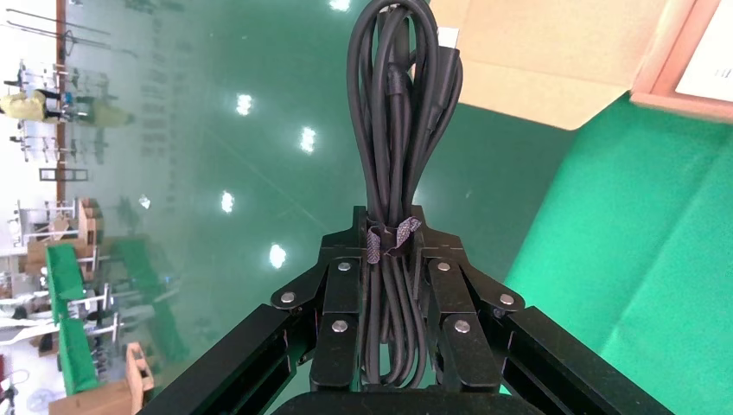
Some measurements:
### Ranking the spot at pixel [327, 67] and the spot at pixel [568, 134] by distance from the camera, which comes out farther?
a: the spot at pixel [327, 67] b: the spot at pixel [568, 134]
a

### Tell me the distance between the spot at pixel [563, 248] and the spot at pixel [568, 134].
a: 3.0in b: 11.8in c: 4.8in d: 7.5in
c

### Tell me the distance from the camera to the spot at pixel [644, 285].
a: 14.0in b: 9.0in c: 22.0in
a

